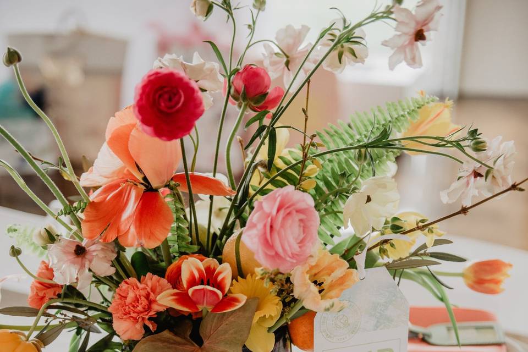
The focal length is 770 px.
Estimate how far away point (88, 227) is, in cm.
55.1
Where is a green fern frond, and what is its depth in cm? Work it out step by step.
Position in the image: (346, 160)
Edge pixels: (312, 195), (429, 96)
Apparent span = √((429 − 312)² + (195 − 96)²) = 153 px
Real span ≈ 12.9 cm
Depth = focal length × real span ÷ apparent span = 770 × 12.9 ÷ 153 = 64.9 cm
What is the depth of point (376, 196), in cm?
56.4
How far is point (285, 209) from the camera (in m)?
0.509
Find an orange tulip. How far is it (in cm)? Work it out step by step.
Position in the image: (136, 185)
Edge pixels: (119, 241), (151, 137)
Apparent span = √((151 − 119)² + (241 − 137)²) = 109 px
Real span ≈ 7.9 cm
Depth = focal length × real span ÷ apparent span = 770 × 7.9 ÷ 109 = 55.8 cm
